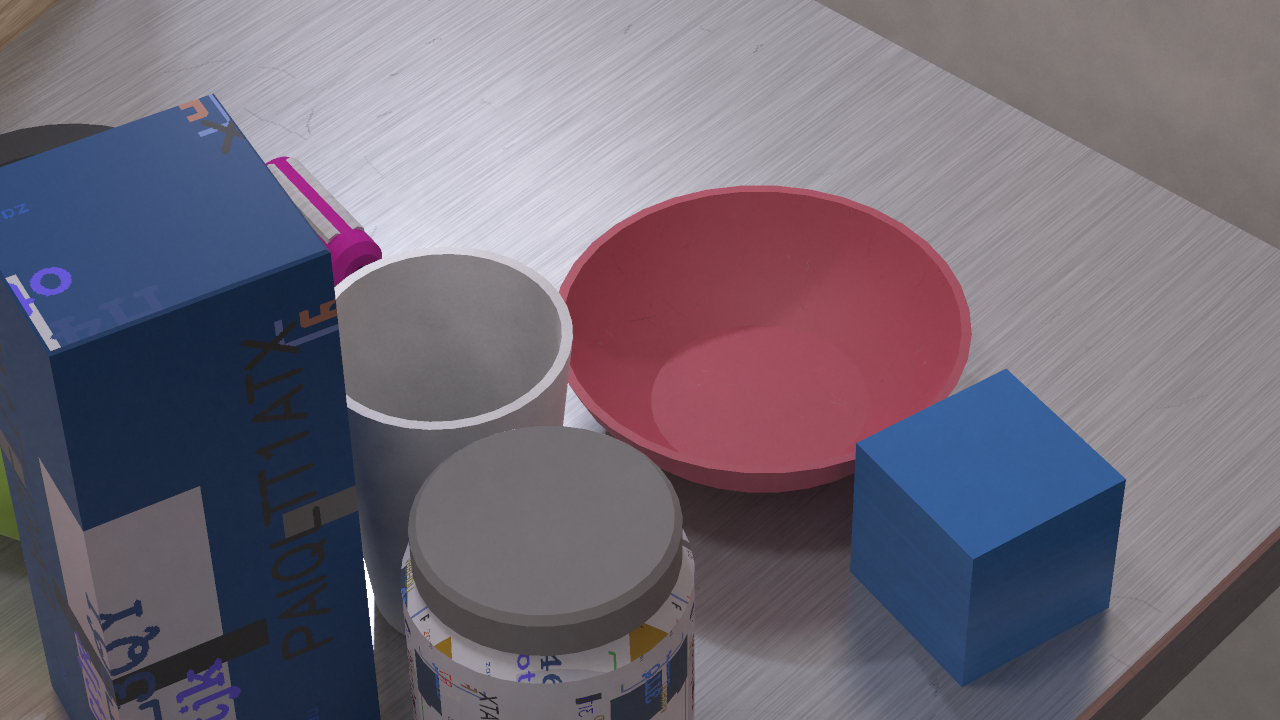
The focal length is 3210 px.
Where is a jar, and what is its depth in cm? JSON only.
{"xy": [549, 583], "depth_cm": 79.7}
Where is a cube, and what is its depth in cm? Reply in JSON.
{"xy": [985, 525], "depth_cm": 88.2}
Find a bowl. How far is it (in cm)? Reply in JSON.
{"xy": [761, 333], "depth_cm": 101.1}
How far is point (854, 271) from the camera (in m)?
1.007
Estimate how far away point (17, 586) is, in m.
0.943
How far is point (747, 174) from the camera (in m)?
1.072
